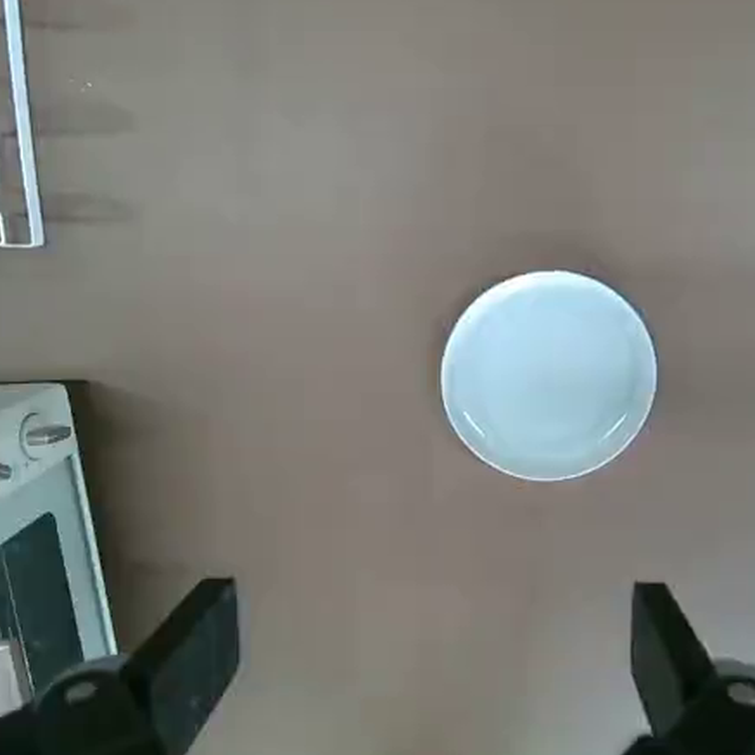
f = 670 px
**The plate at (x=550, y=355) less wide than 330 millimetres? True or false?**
true

